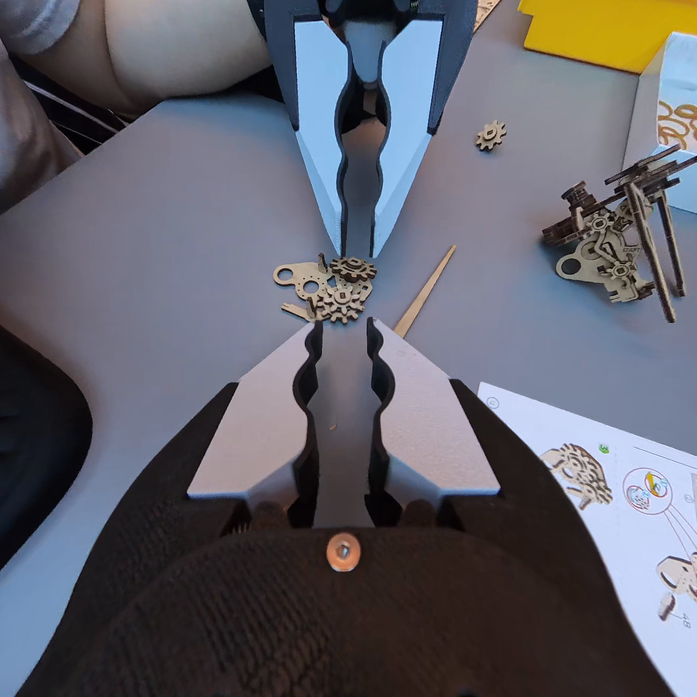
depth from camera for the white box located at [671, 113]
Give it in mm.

269

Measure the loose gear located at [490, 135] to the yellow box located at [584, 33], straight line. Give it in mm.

188

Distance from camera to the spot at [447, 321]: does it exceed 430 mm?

no

